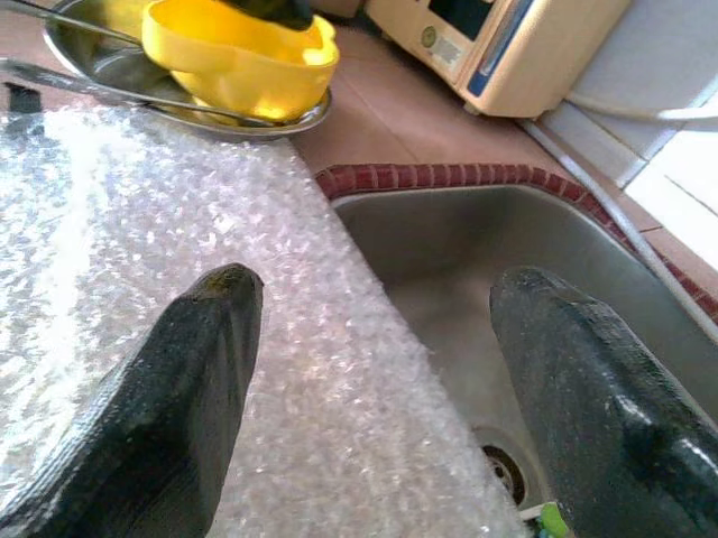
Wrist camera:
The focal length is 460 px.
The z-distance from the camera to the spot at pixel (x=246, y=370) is 9.1 cm.
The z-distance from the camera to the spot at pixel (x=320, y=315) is 17.7 cm.
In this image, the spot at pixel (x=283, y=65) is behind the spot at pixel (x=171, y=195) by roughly 5.2 cm.
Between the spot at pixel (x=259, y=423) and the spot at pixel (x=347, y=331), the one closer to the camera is the spot at pixel (x=259, y=423).
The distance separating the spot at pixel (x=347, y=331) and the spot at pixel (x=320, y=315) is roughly 1.2 cm.
